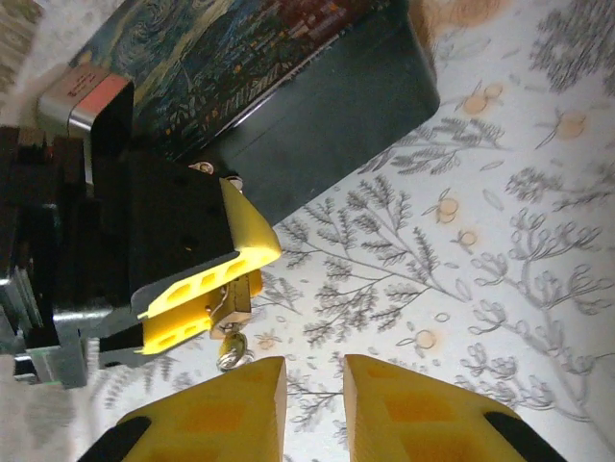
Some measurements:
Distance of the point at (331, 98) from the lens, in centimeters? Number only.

16.9

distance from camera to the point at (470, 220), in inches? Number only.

7.5

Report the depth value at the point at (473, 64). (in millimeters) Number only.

213

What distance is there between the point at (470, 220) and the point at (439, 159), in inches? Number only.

1.6

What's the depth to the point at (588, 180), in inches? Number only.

6.7

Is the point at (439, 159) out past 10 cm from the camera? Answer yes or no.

Yes

